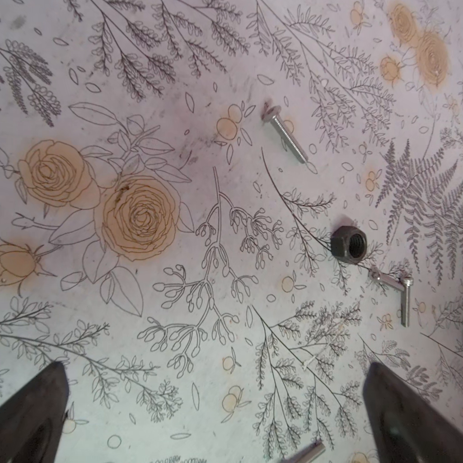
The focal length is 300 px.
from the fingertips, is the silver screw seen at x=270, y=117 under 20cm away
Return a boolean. True
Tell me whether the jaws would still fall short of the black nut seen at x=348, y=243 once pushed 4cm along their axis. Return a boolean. True
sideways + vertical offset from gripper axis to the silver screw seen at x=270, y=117 2.9cm right / 5.0cm up
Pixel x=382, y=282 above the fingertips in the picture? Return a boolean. True
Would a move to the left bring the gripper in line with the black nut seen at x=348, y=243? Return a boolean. False
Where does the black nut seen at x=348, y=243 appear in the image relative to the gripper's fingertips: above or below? Above
